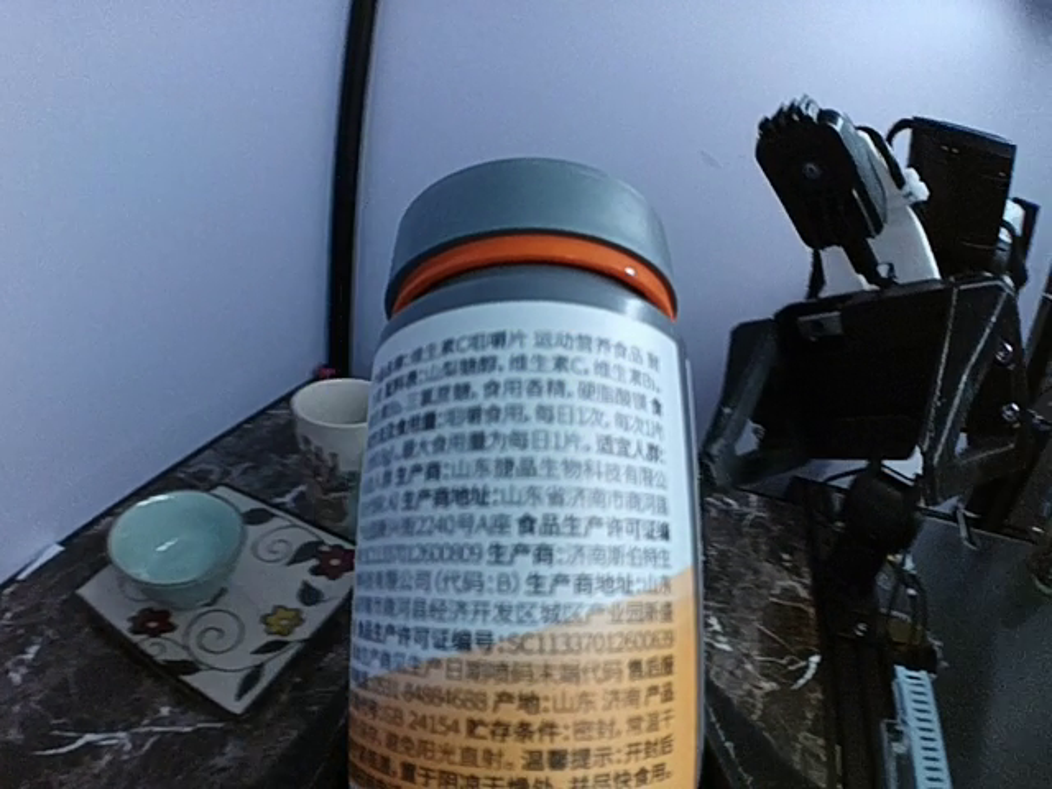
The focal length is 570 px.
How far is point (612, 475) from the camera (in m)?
0.06
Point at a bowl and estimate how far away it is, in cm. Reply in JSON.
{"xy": [176, 543], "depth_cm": 41.5}
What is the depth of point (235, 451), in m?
0.63
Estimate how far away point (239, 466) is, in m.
0.60
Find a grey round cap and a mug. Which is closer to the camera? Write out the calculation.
Grey round cap: at (505, 196), depth: about 7.8 cm
Mug: at (331, 467), depth: about 46.5 cm
Depths: 7.8 < 46.5
Answer: grey round cap
